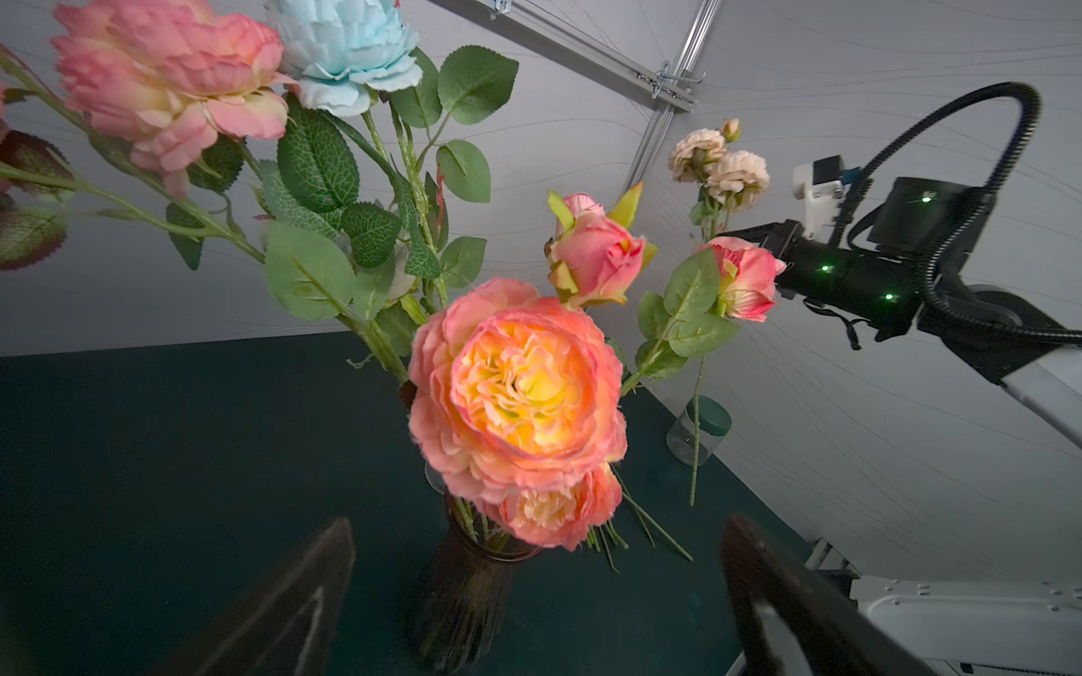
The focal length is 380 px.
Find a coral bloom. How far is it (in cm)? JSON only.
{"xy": [516, 421], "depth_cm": 12.5}
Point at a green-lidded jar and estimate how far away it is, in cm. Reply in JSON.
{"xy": [715, 421], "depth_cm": 70.7}
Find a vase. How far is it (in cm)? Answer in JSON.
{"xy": [464, 585], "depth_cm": 32.7}
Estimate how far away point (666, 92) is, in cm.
81.1
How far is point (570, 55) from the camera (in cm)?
69.2
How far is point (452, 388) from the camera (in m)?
0.125
